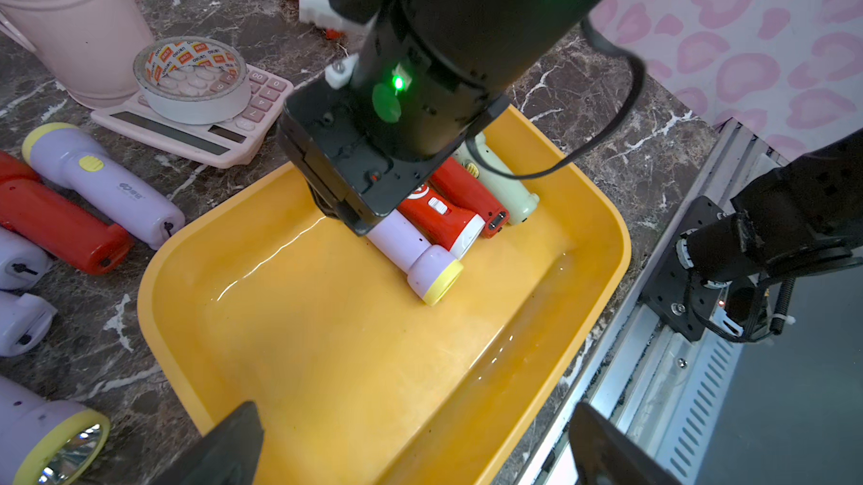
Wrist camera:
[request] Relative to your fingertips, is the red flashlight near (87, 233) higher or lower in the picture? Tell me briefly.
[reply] In the picture, the red flashlight near (87, 233) appears higher than the fingertips.
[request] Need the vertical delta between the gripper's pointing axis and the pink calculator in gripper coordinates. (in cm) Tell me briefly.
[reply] You need 2.4 centimetres up.
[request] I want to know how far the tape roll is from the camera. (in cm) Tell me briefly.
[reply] I'd estimate 28.2 centimetres.
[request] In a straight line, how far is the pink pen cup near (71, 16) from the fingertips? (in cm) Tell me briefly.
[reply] The gap is 36.6 centimetres.
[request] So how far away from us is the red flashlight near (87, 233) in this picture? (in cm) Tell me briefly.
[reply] I'd say 24.3 centimetres.
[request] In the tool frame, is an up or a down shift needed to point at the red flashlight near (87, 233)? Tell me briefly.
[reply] The gripper should go down.
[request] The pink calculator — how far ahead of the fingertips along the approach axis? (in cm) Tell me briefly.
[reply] Approx. 23.6 centimetres.
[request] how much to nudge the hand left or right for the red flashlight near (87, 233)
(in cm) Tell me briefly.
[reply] Roughly 24.9 centimetres to the left.
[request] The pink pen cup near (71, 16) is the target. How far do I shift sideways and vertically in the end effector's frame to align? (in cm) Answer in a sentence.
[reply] Move the gripper 26.2 centimetres to the left and 11.7 centimetres up.
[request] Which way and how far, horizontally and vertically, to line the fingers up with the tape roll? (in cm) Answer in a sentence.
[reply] 19.5 centimetres to the left and 6.1 centimetres up should do it.
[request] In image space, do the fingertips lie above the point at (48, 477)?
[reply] Yes.
